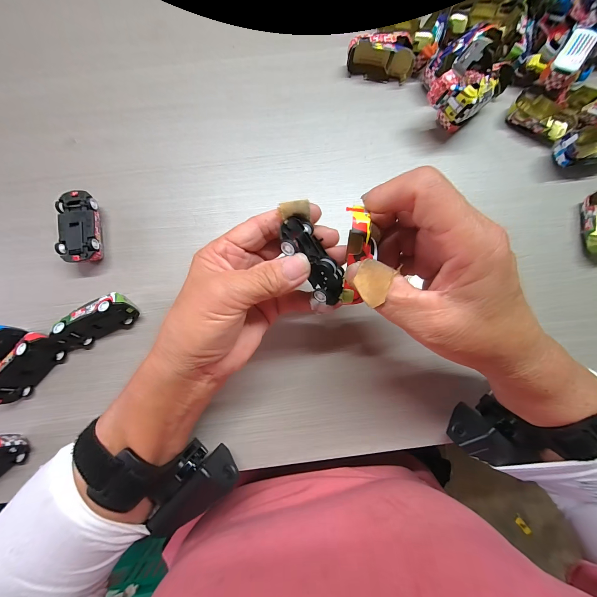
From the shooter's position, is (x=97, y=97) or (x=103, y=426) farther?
(x=97, y=97)

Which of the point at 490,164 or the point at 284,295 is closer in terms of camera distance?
the point at 284,295

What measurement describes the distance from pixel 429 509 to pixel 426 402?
0.256 ft

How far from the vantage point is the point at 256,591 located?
154 millimetres

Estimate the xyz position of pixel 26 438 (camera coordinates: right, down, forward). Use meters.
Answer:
(-0.228, 0.118, 0.221)

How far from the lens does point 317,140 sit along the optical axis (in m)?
0.269

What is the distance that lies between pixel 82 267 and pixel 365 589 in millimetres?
321

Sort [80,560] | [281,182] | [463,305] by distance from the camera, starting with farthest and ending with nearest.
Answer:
[281,182]
[80,560]
[463,305]

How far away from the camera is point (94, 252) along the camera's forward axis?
231 mm

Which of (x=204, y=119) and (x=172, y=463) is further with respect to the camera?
(x=204, y=119)

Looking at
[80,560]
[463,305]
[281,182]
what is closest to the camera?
[463,305]

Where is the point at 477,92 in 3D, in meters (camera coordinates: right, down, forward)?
(0.154, -0.178, 0.227)

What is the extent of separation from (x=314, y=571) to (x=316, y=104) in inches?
15.14

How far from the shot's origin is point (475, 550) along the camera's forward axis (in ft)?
0.549

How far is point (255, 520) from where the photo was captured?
0.203m

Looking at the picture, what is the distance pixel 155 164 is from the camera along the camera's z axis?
26.1 centimetres

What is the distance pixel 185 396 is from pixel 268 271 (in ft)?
0.319

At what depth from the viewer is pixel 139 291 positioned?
9.76 inches

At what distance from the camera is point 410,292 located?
0.440 feet

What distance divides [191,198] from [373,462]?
1.160 feet

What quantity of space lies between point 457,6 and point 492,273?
34.0 centimetres

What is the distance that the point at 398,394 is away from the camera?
238 millimetres

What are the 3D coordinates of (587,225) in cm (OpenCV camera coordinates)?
(28.3, -7.2, 25.8)
